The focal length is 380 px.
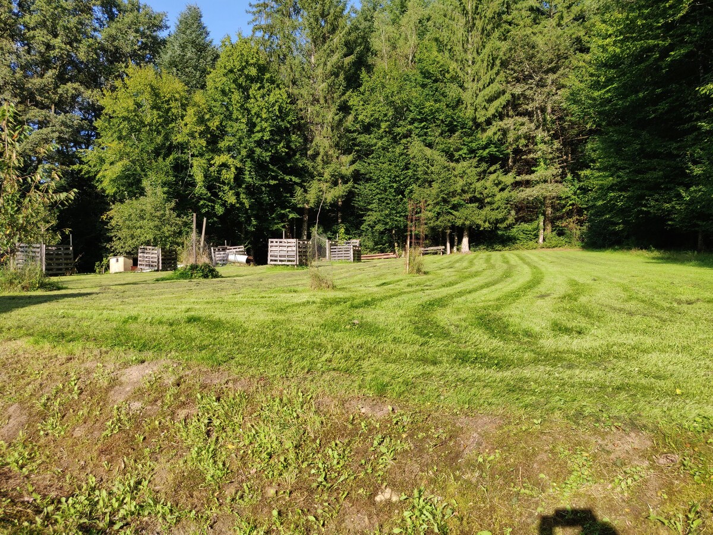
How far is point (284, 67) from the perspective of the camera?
31641 mm

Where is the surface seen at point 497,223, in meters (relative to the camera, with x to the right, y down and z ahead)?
(10.33, -3.24, 28.14)

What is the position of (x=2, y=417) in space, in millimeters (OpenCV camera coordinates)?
(-3218, 1357, 3492)

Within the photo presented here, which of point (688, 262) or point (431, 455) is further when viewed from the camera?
point (688, 262)

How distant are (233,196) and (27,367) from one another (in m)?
24.6

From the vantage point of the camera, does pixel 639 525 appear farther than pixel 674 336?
No

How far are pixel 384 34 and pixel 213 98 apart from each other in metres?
17.2

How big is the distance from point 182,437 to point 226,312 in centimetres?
291

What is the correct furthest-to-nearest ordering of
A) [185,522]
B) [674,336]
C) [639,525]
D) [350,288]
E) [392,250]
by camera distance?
1. [392,250]
2. [350,288]
3. [674,336]
4. [185,522]
5. [639,525]

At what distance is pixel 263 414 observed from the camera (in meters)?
3.15

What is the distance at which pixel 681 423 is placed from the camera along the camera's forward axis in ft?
8.82

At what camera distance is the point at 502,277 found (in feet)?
33.6

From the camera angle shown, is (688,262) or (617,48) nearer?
(688,262)

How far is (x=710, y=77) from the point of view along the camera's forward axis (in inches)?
551

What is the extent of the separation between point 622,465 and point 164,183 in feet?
97.0

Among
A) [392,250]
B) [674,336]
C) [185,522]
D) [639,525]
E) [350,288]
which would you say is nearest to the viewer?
[639,525]

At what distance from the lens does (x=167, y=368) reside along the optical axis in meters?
3.81

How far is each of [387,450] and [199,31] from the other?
4300 cm

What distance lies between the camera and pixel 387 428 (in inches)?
115

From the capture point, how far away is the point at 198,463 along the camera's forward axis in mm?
2830

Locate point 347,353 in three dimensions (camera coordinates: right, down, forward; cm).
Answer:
(-9, 93, 416)

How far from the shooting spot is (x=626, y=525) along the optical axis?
2.08 meters

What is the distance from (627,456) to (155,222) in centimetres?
2656
